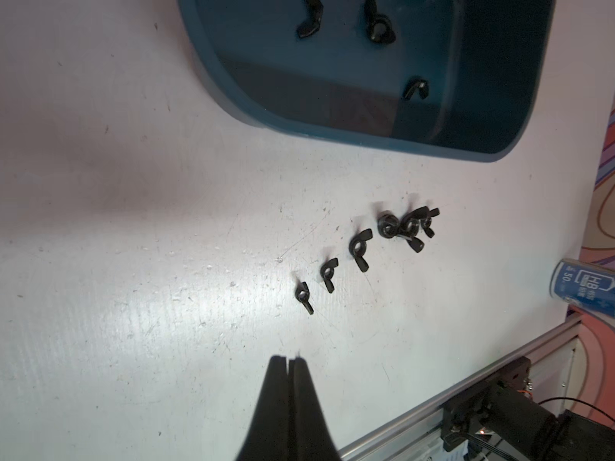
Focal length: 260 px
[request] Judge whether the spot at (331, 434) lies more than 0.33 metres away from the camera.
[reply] nope
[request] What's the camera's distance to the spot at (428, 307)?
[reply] 0.297 metres
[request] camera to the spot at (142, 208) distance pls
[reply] 0.143 metres
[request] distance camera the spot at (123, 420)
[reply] 0.160 metres
